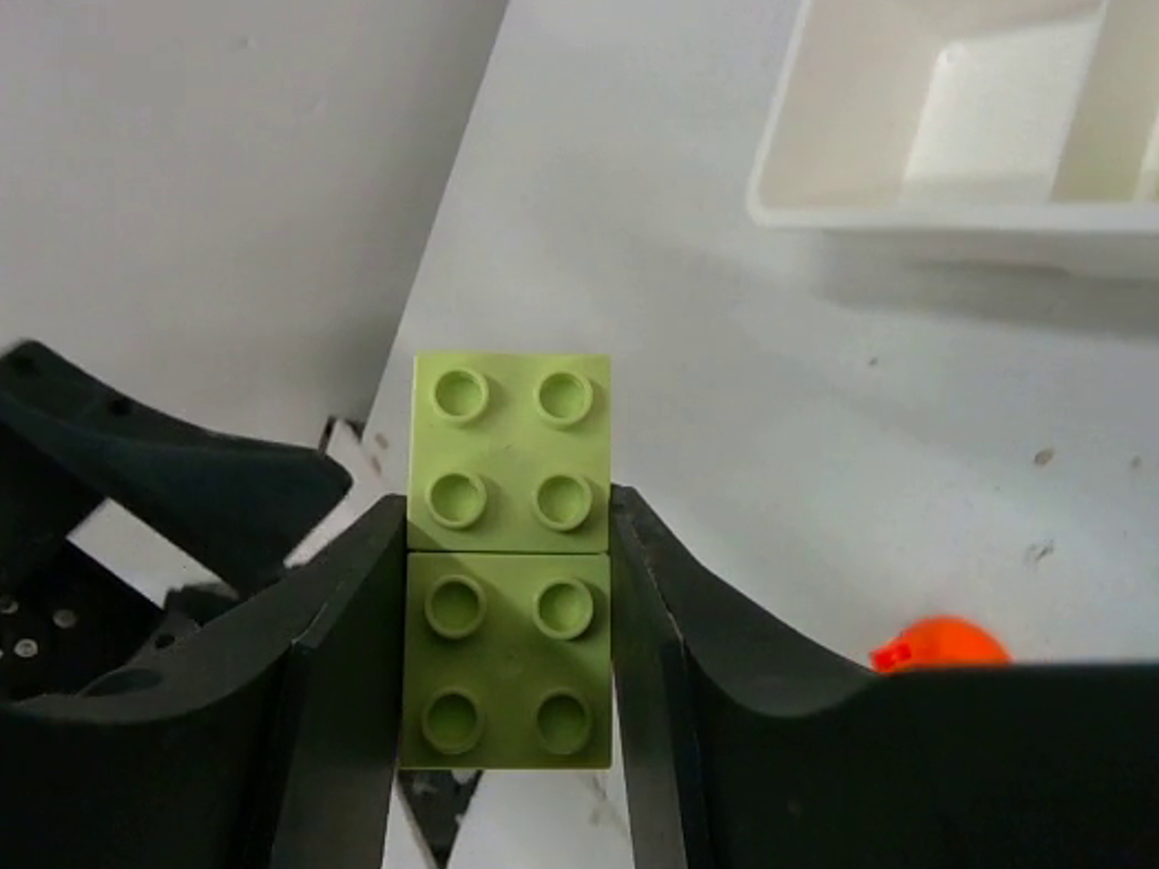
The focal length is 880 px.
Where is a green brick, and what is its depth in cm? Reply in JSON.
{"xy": [507, 631], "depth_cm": 13.0}
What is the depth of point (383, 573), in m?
0.113
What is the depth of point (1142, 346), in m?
0.231
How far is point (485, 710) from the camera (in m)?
0.128
